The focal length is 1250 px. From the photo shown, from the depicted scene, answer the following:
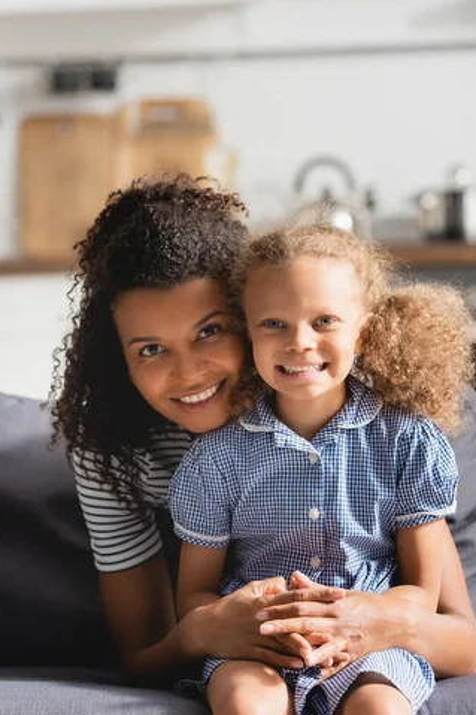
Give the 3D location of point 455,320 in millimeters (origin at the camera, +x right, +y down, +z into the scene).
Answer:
(289, -50, 1659)

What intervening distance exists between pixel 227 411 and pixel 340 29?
10.2ft

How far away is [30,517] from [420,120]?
3.06 meters

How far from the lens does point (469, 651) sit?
5.31 feet

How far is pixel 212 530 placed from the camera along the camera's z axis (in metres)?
1.61

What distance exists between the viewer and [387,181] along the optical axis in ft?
15.0

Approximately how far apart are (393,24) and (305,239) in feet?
10.2

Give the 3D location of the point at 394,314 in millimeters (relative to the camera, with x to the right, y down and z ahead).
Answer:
(203, -56, 1619)

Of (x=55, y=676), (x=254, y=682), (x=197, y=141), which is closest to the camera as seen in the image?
(x=254, y=682)

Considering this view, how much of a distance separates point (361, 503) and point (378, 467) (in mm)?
50

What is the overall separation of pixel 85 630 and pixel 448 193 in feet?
8.27

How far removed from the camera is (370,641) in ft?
4.81

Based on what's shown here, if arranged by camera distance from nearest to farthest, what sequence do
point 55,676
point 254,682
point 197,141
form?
point 254,682 < point 55,676 < point 197,141

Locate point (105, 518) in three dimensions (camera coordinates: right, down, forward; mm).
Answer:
(-183, 222, 1736)

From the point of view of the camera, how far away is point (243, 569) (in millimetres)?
1625

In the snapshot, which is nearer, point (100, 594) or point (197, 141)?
point (100, 594)

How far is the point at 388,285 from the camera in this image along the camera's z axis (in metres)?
1.67

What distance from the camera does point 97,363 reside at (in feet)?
5.74

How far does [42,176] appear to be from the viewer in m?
4.51

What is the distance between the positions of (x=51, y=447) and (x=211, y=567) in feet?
1.34

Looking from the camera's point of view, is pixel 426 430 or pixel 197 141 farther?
pixel 197 141

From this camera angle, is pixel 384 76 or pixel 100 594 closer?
pixel 100 594

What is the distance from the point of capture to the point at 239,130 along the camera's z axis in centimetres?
458
